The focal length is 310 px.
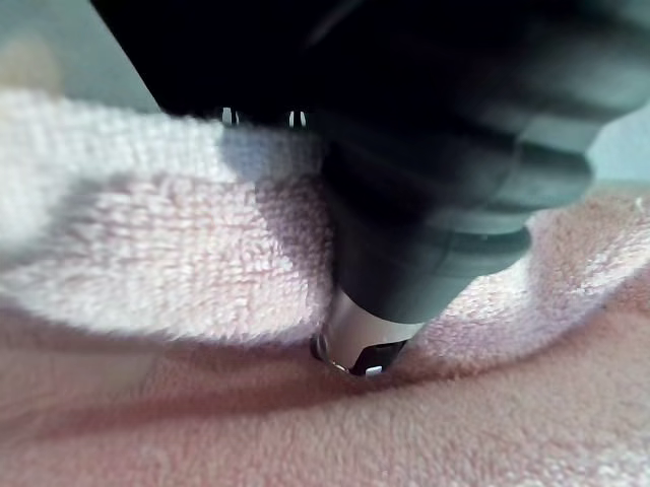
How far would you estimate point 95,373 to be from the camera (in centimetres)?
9.6

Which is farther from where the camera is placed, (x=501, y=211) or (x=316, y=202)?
(x=316, y=202)

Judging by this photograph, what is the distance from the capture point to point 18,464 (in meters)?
0.081

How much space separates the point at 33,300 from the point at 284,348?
71 mm

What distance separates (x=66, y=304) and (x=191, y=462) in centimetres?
5.6

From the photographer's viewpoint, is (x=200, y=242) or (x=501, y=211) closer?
(x=501, y=211)

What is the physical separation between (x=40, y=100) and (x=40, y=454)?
0.314 feet

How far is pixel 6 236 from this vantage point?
0.078m

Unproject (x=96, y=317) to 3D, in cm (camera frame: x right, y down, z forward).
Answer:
(-6.9, 1.9, 9.0)

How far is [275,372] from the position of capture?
0.098 meters

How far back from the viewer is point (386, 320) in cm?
7.9

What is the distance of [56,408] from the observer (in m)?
0.090

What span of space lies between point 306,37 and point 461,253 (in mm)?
67

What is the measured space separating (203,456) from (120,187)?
0.077 m

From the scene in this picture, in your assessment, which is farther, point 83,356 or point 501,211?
point 83,356

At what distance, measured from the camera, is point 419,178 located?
2.38 inches

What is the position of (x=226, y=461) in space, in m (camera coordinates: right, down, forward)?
(-0.030, 0.059, 0.086)

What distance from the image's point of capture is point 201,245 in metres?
0.086

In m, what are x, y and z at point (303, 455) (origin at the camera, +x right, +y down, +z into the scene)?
(-0.008, 0.056, 0.085)

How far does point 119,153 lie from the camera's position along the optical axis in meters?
0.076

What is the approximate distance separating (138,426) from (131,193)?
0.069m
